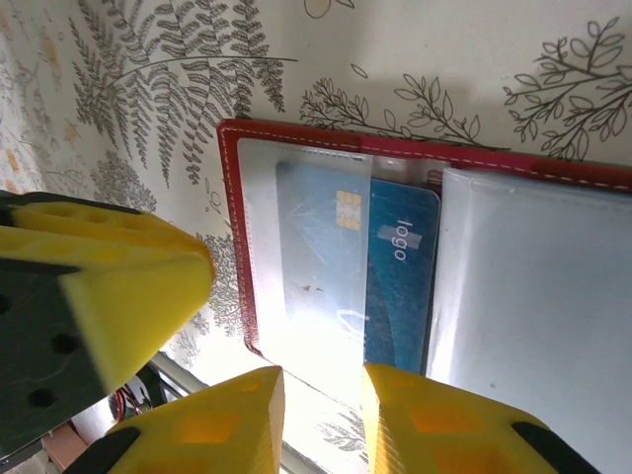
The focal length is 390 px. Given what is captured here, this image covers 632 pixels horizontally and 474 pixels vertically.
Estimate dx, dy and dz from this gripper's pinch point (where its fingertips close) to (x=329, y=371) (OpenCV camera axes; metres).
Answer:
(0.003, 0.017, 0.057)

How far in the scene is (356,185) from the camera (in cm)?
10.7

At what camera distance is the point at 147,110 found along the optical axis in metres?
0.168

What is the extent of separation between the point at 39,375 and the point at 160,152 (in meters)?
0.108

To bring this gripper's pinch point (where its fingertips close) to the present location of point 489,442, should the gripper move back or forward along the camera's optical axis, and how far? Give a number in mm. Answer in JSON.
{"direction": "back", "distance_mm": 35}

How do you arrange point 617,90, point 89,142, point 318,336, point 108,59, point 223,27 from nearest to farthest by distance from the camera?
1. point 617,90
2. point 223,27
3. point 318,336
4. point 108,59
5. point 89,142

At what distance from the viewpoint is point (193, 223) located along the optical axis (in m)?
0.181

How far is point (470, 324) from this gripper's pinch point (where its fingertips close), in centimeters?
4.0

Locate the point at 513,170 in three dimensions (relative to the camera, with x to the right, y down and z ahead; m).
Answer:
(0.042, -0.015, 0.084)

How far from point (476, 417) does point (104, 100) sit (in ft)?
0.677

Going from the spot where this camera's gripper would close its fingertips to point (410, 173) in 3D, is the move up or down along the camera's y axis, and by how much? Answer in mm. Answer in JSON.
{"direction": "up", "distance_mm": 52}

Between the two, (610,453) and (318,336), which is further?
(318,336)

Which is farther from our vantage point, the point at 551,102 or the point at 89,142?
the point at 89,142

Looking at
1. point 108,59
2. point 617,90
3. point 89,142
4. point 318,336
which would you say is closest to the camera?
point 617,90

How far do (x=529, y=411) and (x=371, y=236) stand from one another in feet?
0.198

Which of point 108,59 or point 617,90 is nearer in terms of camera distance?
point 617,90

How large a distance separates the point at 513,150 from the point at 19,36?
273 mm

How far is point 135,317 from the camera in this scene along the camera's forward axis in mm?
103

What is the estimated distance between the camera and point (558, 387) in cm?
9.0

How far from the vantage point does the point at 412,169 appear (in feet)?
0.317

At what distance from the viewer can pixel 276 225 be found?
0.443 ft

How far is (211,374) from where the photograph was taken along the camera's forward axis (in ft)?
0.773

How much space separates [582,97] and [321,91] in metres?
0.064

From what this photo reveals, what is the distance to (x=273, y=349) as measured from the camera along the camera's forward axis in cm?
17.3

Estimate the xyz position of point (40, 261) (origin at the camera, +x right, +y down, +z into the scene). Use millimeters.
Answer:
(-68, 6, 94)

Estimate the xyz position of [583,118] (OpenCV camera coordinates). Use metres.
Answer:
(0.052, -0.023, 0.075)

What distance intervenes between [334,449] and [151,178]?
0.515 ft
